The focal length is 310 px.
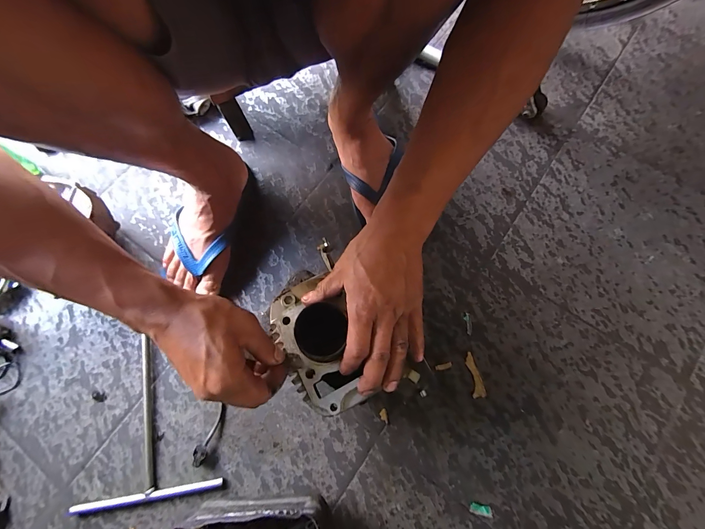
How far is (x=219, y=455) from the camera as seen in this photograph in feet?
1.34

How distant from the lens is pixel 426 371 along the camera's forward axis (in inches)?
13.86

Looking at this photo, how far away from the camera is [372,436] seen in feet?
1.35

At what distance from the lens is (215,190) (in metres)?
0.42

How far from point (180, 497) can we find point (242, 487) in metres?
0.08

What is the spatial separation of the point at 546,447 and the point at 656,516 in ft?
0.45

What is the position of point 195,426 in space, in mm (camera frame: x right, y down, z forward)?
(-215, 222, 420)

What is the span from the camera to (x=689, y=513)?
0.37m

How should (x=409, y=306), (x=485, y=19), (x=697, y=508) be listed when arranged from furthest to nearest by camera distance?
1. (x=697, y=508)
2. (x=409, y=306)
3. (x=485, y=19)

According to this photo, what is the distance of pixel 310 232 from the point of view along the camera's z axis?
0.50 meters

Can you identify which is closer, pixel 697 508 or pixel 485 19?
pixel 485 19

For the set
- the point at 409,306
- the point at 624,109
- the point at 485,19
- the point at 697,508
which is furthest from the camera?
the point at 624,109

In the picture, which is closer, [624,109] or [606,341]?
[606,341]

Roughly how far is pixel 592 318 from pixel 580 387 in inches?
3.93

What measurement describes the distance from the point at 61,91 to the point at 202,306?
0.557 ft

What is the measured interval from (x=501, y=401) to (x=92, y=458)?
1.822 ft

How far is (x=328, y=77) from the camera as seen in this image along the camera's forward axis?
1.906 ft

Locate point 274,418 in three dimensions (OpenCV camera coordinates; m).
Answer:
(-0.107, 0.211, 0.420)

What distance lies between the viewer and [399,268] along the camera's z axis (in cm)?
29.4

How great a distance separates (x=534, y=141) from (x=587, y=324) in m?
0.31

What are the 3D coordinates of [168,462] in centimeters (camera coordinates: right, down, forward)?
(-24.4, 26.3, 40.8)

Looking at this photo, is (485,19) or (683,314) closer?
(485,19)

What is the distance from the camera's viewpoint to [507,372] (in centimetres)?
42.6
